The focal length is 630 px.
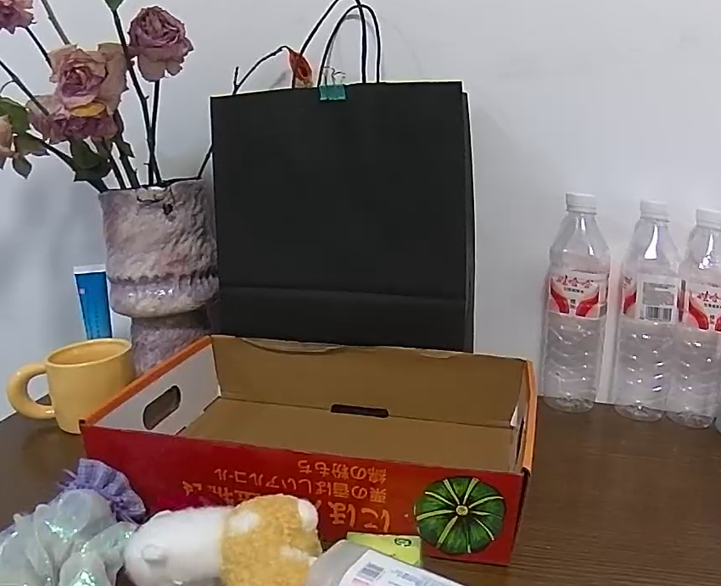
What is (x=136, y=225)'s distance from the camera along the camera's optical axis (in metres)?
0.650

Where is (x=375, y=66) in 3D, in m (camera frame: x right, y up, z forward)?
(0.025, 0.252, 0.670)

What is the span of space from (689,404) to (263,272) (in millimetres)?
468

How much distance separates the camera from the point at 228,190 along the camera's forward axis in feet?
2.039

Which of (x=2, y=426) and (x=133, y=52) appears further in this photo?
(x=2, y=426)

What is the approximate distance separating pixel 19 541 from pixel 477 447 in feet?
1.278

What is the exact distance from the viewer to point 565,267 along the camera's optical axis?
61.8 cm

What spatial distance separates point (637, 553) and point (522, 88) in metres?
0.463

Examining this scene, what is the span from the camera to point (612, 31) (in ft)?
1.955

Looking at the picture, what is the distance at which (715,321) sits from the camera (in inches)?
22.68

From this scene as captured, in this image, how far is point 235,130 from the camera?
23.96 inches

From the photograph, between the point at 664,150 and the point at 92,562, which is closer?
the point at 92,562

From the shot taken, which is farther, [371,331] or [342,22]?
[342,22]

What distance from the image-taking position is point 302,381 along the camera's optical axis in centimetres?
63.2

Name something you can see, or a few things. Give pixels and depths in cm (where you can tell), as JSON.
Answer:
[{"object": "yellow mug", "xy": [79, 385], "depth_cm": 57.2}, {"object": "open red cardboard box", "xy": [306, 482], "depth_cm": 39.7}, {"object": "purple pouch", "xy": [104, 491]}, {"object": "black paper bag", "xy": [340, 215], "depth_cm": 59.7}, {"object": "iridescent plastic bag", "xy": [62, 580], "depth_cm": 29.3}]

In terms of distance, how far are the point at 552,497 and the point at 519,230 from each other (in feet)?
0.993

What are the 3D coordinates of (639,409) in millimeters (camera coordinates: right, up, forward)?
(310, -109, 636)

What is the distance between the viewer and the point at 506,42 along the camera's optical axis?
63.0 centimetres
